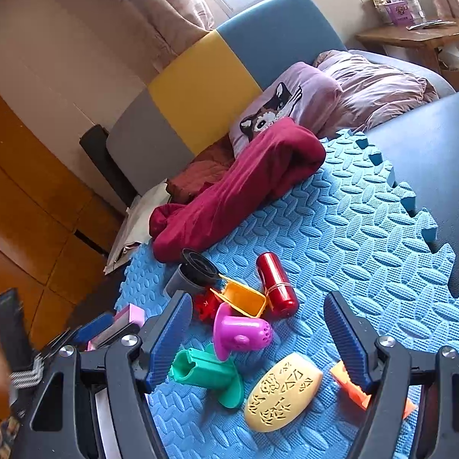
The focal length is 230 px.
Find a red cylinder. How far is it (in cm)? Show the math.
Location: (277, 286)
Edge pixels: (263, 289), (288, 280)
Span in pixels = sqrt((288 - 263)^2 + (289 - 280)^2) = 27 px
True span: about 2.6 cm
Depth = focal length * true span / span in pixels = 230 * 2.6 / 27 = 22.1 cm
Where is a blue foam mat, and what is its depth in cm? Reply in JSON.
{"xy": [357, 239], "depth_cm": 21.9}
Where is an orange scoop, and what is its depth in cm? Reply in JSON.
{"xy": [245, 298], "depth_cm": 23.0}
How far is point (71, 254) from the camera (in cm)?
100.8
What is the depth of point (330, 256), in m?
0.225
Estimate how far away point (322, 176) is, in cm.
30.5
